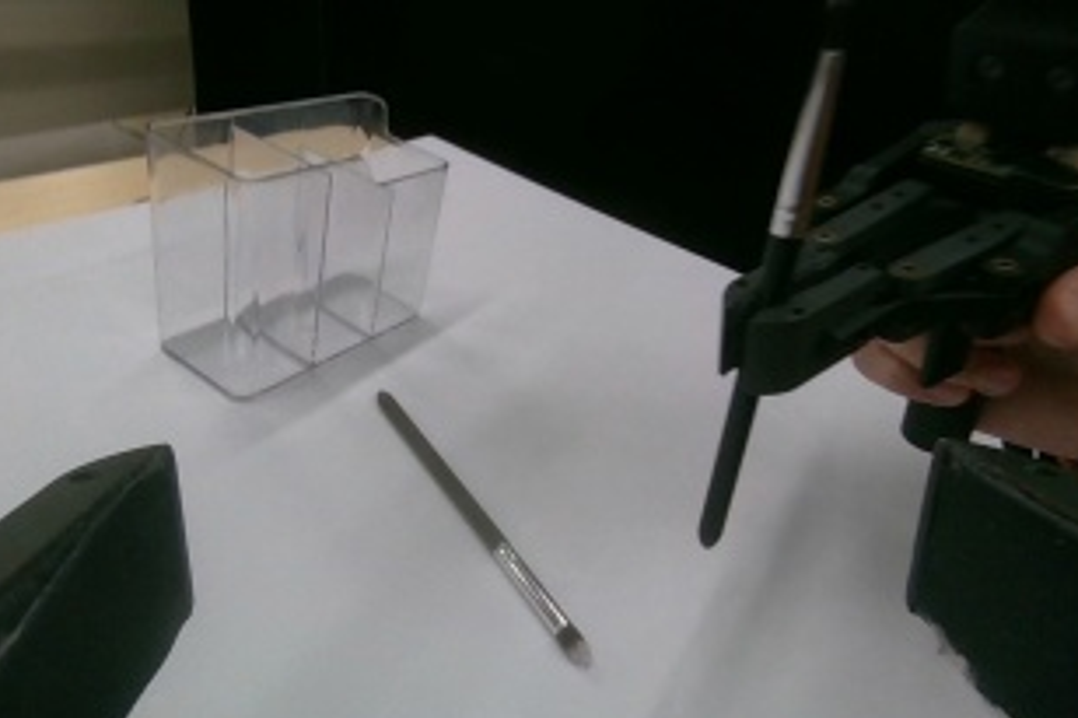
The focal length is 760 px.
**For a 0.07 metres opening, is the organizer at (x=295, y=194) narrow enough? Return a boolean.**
false

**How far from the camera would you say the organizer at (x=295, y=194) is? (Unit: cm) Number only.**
28.9

